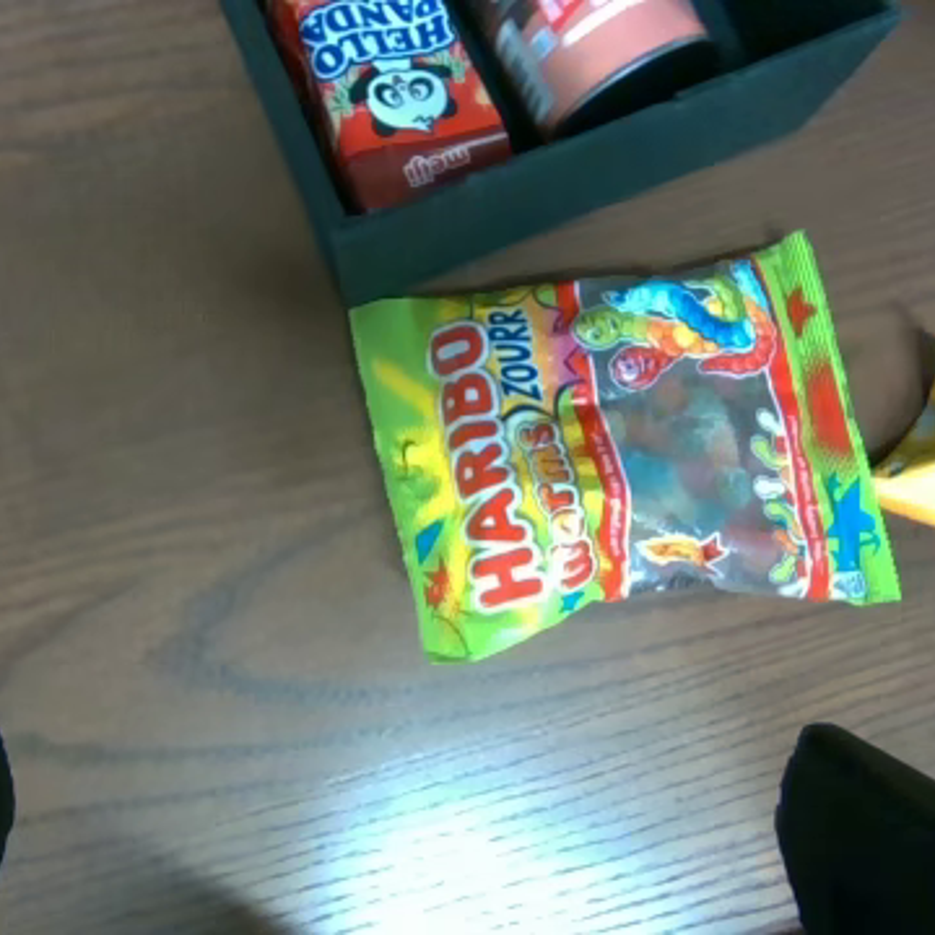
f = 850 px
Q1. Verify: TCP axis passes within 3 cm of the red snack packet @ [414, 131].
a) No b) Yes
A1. a

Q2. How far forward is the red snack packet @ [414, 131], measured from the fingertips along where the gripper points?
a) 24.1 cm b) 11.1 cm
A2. a

